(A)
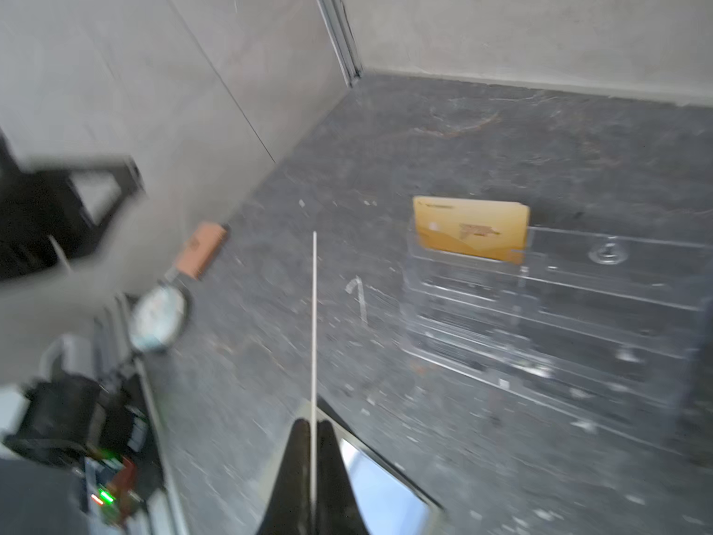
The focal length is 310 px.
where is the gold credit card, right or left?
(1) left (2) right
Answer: 2
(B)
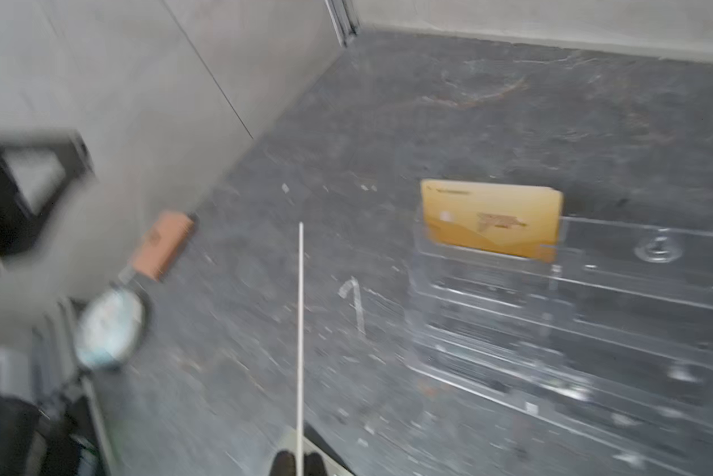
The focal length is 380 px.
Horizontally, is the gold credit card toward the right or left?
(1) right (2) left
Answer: 1
